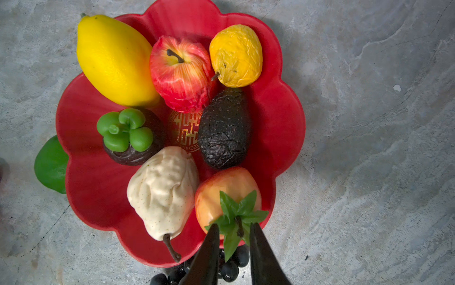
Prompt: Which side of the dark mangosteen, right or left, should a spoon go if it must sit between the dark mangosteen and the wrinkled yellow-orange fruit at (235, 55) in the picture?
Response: right

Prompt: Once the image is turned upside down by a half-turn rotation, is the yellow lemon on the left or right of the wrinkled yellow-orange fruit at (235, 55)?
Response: right

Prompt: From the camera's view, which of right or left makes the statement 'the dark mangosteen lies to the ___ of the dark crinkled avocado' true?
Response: left

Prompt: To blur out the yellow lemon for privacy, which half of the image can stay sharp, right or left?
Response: right

